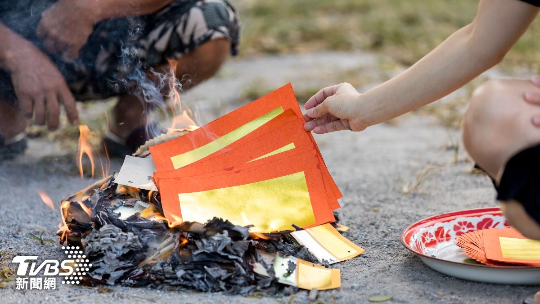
Find the depth of pixel (480, 240). Round it.
Depth: 6 ft.
What is the depth value of the orange joss paper near (232, 134)? Round it.
6 ft or so.
distance camera the gold foil on paper near (254, 204)
Round it.
It's about 6 ft away.
what's the real distance the burnt ash pile near (167, 244) to the orange joss paper near (232, 134)
Round it.
I'd say 1 ft.
